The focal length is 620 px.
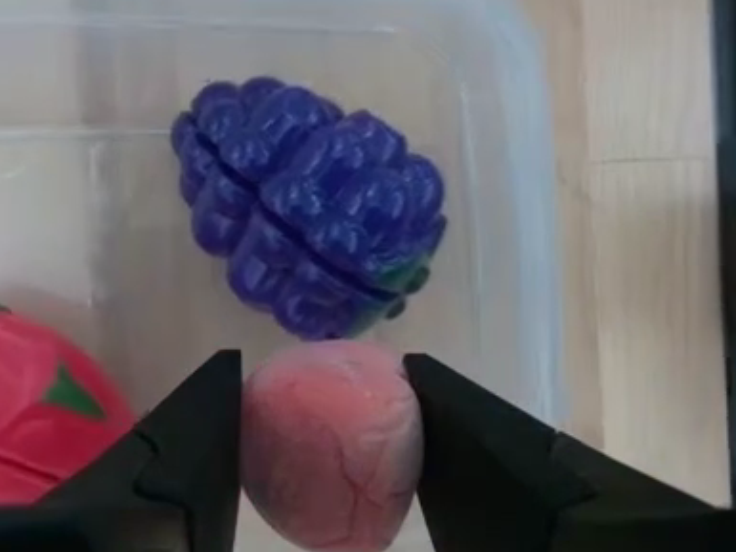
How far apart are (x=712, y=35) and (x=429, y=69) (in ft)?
0.303

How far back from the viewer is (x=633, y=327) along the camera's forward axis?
0.194 m

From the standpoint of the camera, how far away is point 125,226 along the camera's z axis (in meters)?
0.145

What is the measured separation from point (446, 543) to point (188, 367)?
0.083m

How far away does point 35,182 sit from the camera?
0.137 metres

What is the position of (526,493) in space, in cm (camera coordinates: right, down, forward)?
(1.6, 2.3, 6.8)

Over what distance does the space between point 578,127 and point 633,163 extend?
0.021m

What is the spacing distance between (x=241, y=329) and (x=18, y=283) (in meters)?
0.055

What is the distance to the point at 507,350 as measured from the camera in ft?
0.590

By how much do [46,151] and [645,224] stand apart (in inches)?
6.57

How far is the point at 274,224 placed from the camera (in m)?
0.115

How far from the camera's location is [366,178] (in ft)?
0.385

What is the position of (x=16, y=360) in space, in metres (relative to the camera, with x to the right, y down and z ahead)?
(-0.062, 0.015, 0.101)

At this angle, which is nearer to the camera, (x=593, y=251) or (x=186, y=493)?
(x=186, y=493)

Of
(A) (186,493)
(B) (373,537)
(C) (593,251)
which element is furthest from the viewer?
(C) (593,251)

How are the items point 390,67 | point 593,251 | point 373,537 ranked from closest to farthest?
point 373,537, point 390,67, point 593,251

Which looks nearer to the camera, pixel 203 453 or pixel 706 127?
pixel 203 453

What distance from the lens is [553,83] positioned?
183 mm

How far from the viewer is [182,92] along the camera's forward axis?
14.9 centimetres

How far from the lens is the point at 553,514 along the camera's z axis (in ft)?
0.206

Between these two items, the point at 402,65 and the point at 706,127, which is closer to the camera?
the point at 402,65

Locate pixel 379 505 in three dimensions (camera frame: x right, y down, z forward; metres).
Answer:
(0.001, 0.032, 0.088)

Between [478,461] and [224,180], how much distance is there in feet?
0.233
